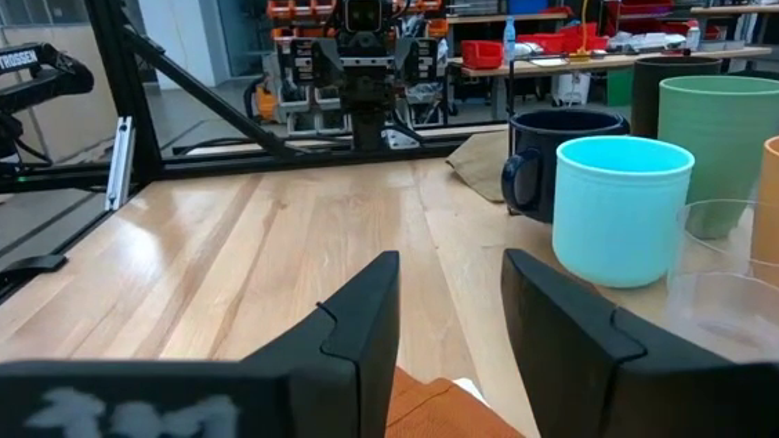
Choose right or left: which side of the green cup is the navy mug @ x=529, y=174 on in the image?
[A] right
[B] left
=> [B] left
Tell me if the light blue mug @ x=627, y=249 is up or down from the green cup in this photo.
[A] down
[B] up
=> [A] down
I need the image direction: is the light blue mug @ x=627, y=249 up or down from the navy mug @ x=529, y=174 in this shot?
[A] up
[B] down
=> [B] down
